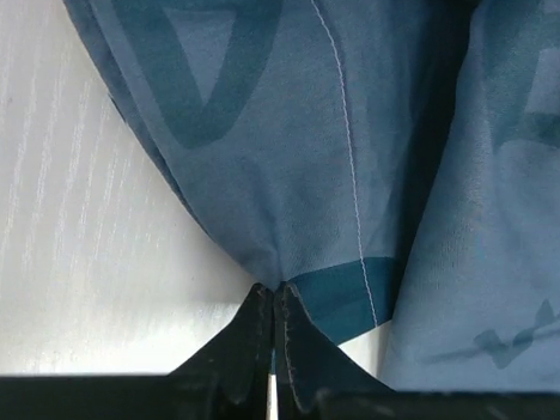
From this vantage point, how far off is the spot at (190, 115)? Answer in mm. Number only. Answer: 117
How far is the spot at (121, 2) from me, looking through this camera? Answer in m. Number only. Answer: 0.102
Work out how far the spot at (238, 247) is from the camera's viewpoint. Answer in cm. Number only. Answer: 13.4
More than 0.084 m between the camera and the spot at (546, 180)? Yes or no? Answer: yes
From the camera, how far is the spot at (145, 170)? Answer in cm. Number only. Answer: 11.8
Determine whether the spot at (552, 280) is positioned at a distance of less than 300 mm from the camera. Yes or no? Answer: yes
